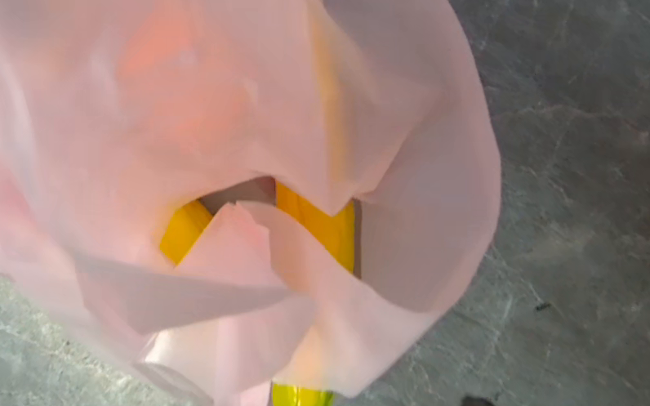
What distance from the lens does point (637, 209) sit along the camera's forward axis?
232mm

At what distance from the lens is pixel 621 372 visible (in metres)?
0.240

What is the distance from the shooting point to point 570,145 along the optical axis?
0.227 meters

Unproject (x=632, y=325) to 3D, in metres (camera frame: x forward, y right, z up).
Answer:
(0.238, 0.109, -0.039)

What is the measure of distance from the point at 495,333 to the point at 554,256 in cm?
3.5

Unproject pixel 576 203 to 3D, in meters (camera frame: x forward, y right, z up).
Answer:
(0.230, 0.090, 0.002)

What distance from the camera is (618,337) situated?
238 millimetres

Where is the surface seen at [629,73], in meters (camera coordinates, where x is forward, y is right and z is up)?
(0.225, 0.109, 0.047)

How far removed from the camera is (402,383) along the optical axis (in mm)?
236

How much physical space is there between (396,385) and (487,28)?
13.4cm

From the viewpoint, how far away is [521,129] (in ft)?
0.738

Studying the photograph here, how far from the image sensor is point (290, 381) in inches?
6.78

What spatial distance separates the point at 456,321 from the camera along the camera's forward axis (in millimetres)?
234

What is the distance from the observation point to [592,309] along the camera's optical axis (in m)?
0.236

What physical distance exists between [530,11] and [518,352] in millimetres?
121
